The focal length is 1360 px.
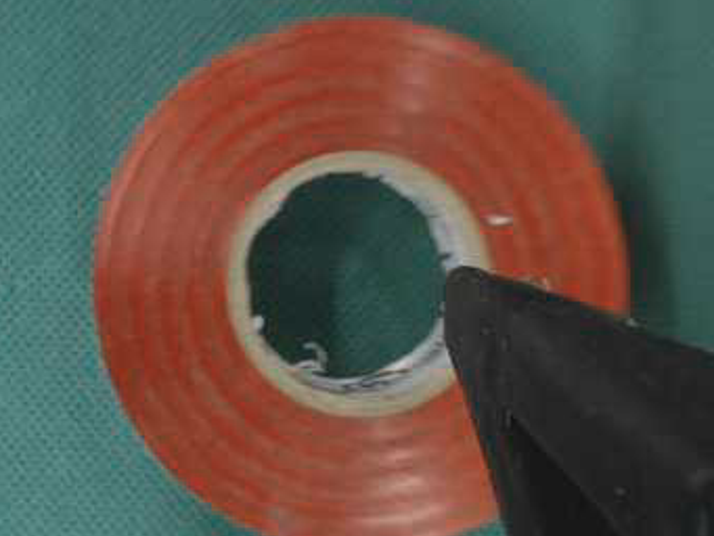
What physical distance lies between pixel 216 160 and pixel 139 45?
27 mm

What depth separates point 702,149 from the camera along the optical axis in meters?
0.208

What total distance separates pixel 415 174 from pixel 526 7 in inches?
1.39

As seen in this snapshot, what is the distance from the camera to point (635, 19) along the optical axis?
0.677ft

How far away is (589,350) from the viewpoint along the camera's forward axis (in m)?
0.118

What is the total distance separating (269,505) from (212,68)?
2.37 inches

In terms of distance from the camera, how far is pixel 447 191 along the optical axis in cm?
18.8

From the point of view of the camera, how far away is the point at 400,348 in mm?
204

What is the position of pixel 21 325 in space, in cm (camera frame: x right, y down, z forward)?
(-4.9, 0.9, 19.7)

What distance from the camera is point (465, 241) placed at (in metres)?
0.188

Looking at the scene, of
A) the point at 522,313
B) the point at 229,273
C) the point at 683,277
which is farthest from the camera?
the point at 683,277

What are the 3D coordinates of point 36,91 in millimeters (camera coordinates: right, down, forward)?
(-47, -26, 196)

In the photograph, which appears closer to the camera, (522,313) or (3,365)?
(522,313)

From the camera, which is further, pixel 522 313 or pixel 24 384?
pixel 24 384

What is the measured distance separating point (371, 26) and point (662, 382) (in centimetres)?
9.0

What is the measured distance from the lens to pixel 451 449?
18.8cm

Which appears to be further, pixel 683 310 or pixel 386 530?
pixel 683 310

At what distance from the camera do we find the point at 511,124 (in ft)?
0.614

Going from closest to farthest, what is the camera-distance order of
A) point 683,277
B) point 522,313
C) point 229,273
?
point 522,313, point 229,273, point 683,277

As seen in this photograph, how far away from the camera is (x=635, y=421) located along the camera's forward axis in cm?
10.2

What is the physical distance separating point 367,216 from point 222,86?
0.106 feet

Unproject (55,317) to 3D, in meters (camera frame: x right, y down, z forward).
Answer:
(-0.044, 0.007, 0.197)
